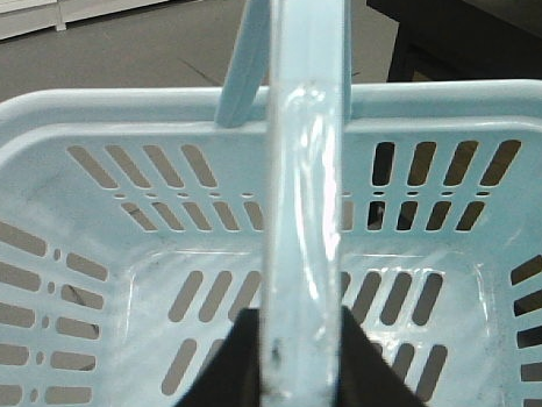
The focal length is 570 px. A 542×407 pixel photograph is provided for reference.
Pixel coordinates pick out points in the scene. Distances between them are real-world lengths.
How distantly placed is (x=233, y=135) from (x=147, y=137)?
36 millimetres

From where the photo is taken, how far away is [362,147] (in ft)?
0.799

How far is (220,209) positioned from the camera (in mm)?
321

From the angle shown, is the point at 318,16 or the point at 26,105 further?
the point at 26,105

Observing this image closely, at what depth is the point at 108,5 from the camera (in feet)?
8.036

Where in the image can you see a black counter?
[492,6]

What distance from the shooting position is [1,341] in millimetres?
254

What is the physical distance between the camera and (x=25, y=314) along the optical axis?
0.278m

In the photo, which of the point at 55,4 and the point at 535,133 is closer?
the point at 535,133

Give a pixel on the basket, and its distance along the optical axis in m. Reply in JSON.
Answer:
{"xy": [492, 104], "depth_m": 0.215}

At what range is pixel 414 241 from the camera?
33.6cm

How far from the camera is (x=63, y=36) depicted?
7.731 feet

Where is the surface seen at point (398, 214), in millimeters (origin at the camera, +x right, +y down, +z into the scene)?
(70, 6, 311)

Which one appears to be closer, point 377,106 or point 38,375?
point 377,106

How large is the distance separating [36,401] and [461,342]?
0.219m

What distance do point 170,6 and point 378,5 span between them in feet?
5.498

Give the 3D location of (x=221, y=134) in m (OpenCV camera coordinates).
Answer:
(-0.020, -0.028, 0.237)

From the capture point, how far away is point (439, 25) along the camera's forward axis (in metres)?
1.105

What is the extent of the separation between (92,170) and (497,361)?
9.17 inches
